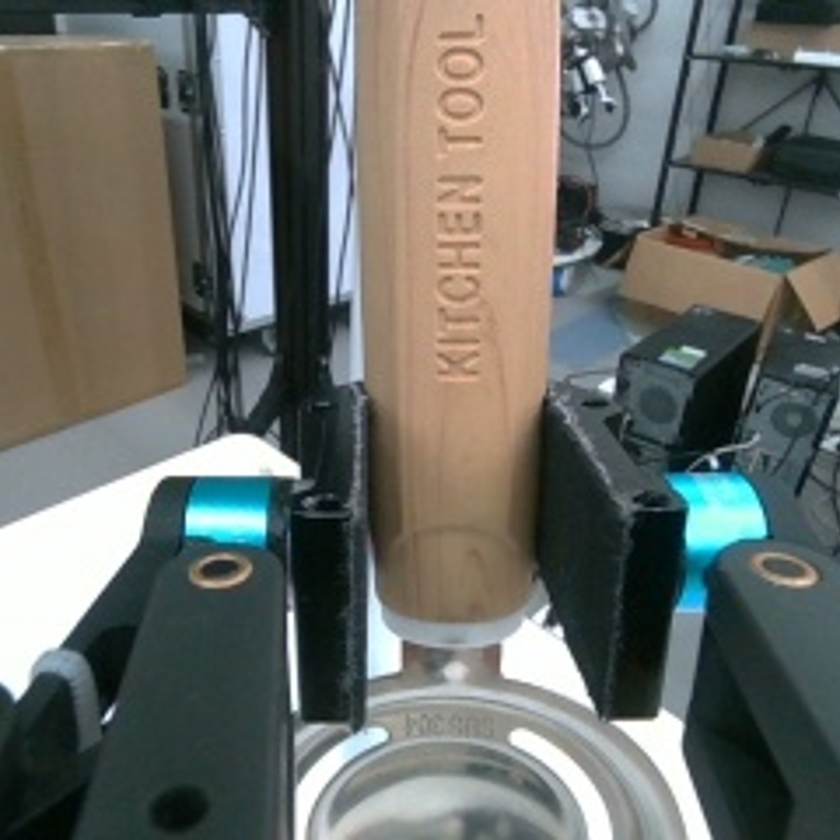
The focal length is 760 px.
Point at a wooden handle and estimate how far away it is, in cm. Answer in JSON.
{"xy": [460, 57], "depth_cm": 8.7}
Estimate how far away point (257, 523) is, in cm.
8.1
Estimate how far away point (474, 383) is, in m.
0.096
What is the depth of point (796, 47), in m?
2.539
